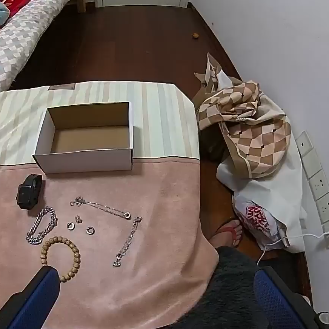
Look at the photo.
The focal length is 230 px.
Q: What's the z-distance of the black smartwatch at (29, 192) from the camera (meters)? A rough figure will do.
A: 0.36
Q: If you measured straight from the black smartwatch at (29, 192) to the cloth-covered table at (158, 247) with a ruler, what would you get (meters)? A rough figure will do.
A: 0.25
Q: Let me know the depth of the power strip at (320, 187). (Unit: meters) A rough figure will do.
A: 0.71
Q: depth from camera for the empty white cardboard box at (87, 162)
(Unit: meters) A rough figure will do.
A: 0.41
